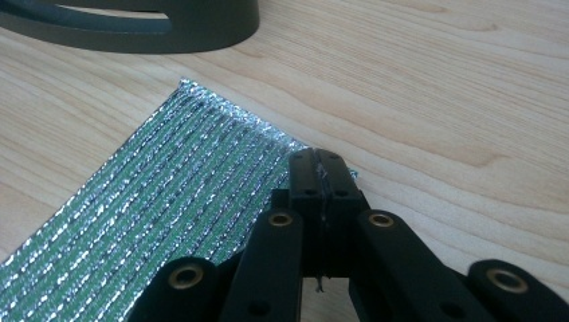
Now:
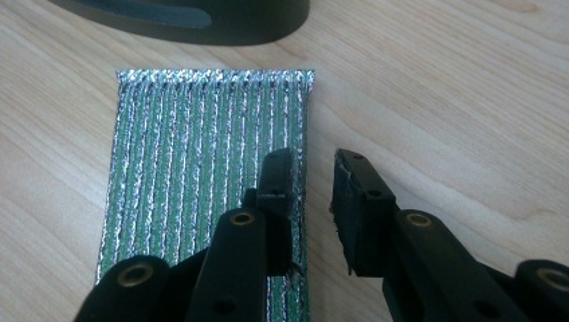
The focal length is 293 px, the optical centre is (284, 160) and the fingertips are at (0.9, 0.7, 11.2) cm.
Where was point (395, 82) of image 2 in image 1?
[343, 68]
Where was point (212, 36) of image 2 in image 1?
[173, 43]
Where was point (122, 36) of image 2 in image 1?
[86, 53]
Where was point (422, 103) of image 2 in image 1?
[370, 82]
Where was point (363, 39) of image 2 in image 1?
[309, 39]
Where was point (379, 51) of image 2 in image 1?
[325, 46]
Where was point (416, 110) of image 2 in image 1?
[367, 87]
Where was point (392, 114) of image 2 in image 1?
[346, 92]
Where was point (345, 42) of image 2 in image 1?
[294, 42]
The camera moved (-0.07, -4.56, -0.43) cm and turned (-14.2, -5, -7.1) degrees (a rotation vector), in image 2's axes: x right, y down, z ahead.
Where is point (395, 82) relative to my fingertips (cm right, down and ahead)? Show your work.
In image 1: (343, 68)
Lens distortion: small
Corrected for the turn = (343, 68) rotated by (14.2, 5, 7.1) degrees = (397, -13)
Disparity in y = -13 - 82 = -95 px
Pixels from centre = -13 - 160 = -173 px
Depth = (focal length * move down - pixels from centre * move ahead) / disparity = (293 * (-4.56) - (-173) * (-0.43)) / (-95) = (-1336.08 - 74.39) / (-95) = -1410.47 / (-95) = 14.8 cm
Right of the camera = (x - centre x) * depth / focal length = (395 - 284) * 14.8 / 293 = 5.6 cm
Down from the camera = (y - centre y) * depth / focal length = (82 - 160) * 14.8 / 293 = -3.9 cm
From the fingertips = (right, down, depth) - fingertips = (5.6, -3.9, 14.8) - (0.9, 0.7, 11.2) = (4.7, -4.6, 3.6) cm
Would closing now pinch that exact spot? no
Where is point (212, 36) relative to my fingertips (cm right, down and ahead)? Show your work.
In image 1: (173, 43)
Lens distortion: small
Corrected for the turn = (173, 43) rotated by (14.2, 5, 7.1) degrees = (209, -61)
Disparity in y = -61 - 36 = -97 px
Pixels from centre = -61 - 160 = -221 px
Depth = (focal length * move down - pixels from centre * move ahead) / disparity = (293 * (-4.56) - (-221) * (-0.43)) / (-97) = (-1336.08 - 95.03) / (-97) = -1431.11 / (-97) = 14.8 cm
Right of the camera = (x - centre x) * depth / focal length = (212 - 284) * 14.8 / 293 = -3.6 cm
Down from the camera = (y - centre y) * depth / focal length = (36 - 160) * 14.8 / 293 = -6.3 cm
From the fingertips = (right, down, depth) - fingertips = (-3.6, -6.3, 14.8) - (0.9, 0.7, 11.2) = (-4.5, -7.0, 3.6) cm
Would closing now pinch that exact spot? no
